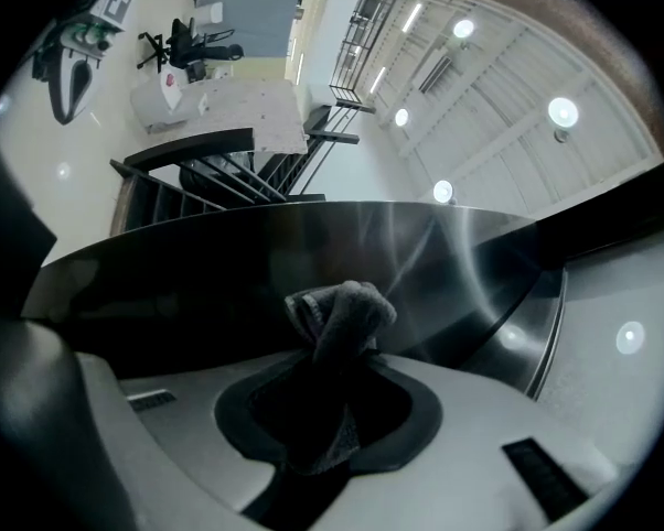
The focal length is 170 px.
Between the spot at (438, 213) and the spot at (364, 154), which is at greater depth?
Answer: the spot at (364, 154)
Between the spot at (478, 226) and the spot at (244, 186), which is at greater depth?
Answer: the spot at (244, 186)
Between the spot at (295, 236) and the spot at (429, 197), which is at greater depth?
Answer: the spot at (429, 197)
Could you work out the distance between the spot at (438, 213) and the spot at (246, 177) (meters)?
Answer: about 2.6 m
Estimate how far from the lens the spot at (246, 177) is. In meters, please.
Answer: about 2.0 m
